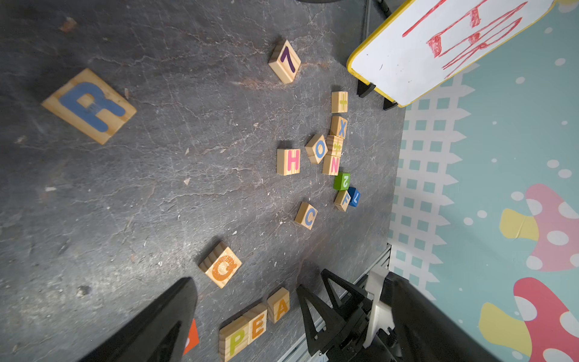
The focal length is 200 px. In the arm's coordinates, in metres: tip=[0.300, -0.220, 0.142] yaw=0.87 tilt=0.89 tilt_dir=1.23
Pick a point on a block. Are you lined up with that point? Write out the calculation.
Block: pixel (87, 103)
Spot straight below the gripper: (182, 217)
Gap right in the image ≈ -0.049 m
Gap up in the image ≈ 0.084 m
Image right, in the arm's axes = (cos(yaw), sin(yaw)) = (cos(0.87), sin(0.87)) = (0.645, 0.764)
Image up, in the arm's axes = (-sin(yaw), cos(yaw)) = (-0.764, 0.645)
Move = gap right · image right + gap up · image up = -0.049 · (0.645, 0.764) + 0.084 · (-0.764, 0.645) = (-0.096, 0.017) m
Target = tip + move = (0.300, -0.220) + (-0.096, 0.017) = (0.204, -0.203) m
Length of the move = √((-0.096)² + 0.017²) = 0.097 m
Lined up (within 0.02 m)? 0.097 ≥ 0.02, so no
